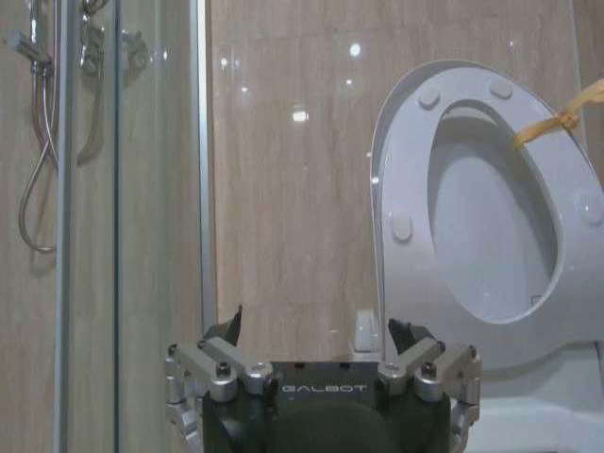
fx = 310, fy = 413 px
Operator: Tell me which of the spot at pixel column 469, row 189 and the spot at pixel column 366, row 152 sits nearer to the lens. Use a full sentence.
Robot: The spot at pixel column 469, row 189 is the nearer one.
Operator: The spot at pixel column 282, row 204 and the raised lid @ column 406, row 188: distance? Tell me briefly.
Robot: About 0.438 m.
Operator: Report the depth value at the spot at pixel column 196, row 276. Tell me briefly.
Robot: Depth: 0.807 m.
